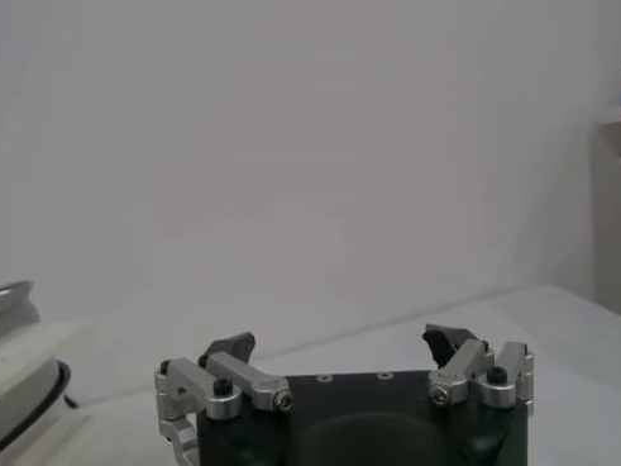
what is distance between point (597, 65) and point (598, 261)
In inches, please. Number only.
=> 10.8
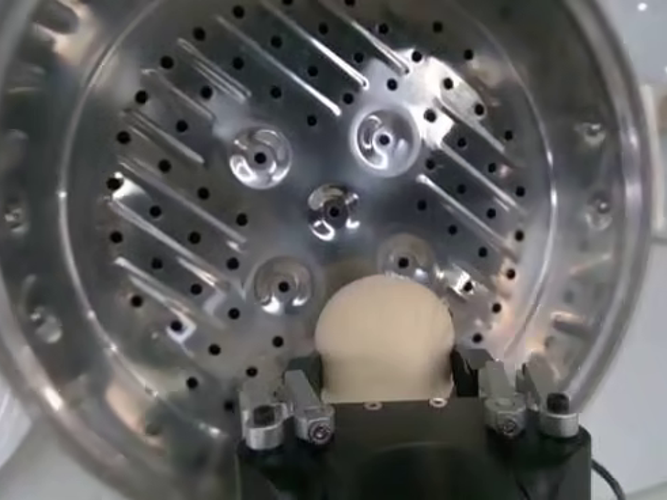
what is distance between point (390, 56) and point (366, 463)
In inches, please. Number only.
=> 8.7
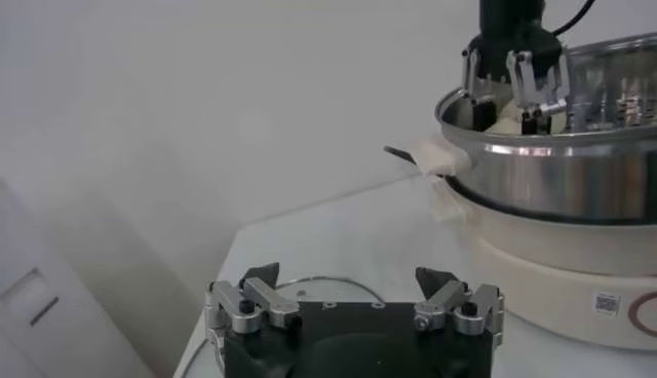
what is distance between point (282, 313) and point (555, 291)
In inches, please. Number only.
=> 10.9
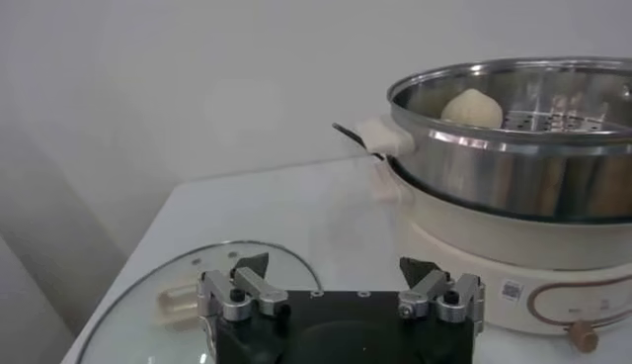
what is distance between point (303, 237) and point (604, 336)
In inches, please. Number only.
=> 14.5
